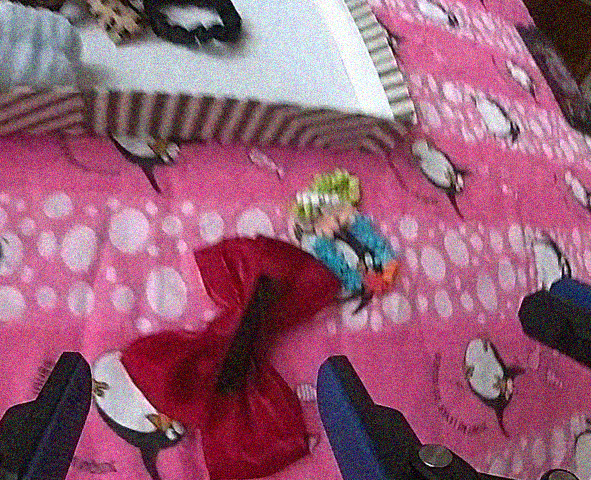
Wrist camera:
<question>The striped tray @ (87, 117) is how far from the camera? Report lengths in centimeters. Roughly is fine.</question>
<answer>20</answer>
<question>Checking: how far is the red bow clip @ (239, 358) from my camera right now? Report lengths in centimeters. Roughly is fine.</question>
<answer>18</answer>
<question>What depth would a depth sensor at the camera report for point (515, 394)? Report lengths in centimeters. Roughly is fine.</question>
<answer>25</answer>
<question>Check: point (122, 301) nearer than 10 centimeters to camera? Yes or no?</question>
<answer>No</answer>
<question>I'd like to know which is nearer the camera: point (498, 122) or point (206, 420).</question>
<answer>point (206, 420)</answer>
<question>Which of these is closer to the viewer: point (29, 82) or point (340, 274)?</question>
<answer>point (29, 82)</answer>
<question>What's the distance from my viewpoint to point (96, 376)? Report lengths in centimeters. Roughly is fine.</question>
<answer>17</answer>
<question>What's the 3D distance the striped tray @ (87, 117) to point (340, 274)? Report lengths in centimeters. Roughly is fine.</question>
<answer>15</answer>
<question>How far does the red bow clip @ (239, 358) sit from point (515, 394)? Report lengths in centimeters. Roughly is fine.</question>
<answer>18</answer>
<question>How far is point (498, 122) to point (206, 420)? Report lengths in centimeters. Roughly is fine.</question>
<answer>34</answer>
